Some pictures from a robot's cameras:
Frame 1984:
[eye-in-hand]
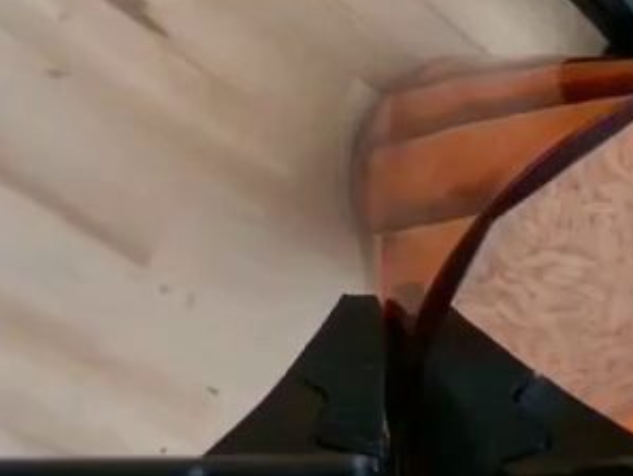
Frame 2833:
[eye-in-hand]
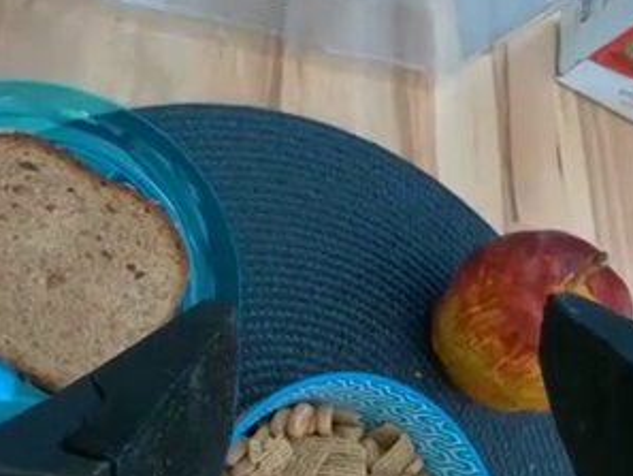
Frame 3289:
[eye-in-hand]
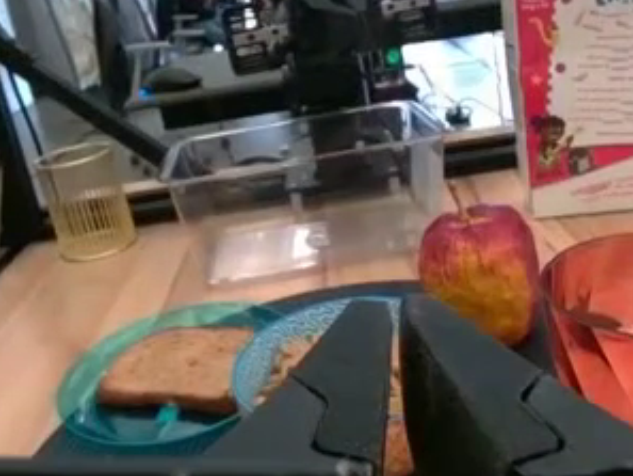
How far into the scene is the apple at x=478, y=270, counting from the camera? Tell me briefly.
40.4 centimeters, roughly.

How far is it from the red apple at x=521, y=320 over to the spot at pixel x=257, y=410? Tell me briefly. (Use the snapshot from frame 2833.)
Approximately 10.9 centimeters.

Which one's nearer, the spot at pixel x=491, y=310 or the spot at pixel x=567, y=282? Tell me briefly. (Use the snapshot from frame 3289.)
That would be the spot at pixel x=567, y=282.

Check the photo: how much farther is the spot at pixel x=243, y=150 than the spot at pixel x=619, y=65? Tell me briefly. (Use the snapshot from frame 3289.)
About 14.0 centimeters further away.

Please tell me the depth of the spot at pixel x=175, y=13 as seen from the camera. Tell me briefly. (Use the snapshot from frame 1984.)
It's about 16.8 centimeters away.

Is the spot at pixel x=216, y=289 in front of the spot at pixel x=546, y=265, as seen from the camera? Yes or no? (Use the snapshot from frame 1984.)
no

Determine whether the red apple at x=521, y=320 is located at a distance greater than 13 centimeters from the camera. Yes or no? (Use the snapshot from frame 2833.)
yes

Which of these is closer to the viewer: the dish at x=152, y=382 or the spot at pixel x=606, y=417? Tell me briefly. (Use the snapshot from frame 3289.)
The spot at pixel x=606, y=417, by the look of it.

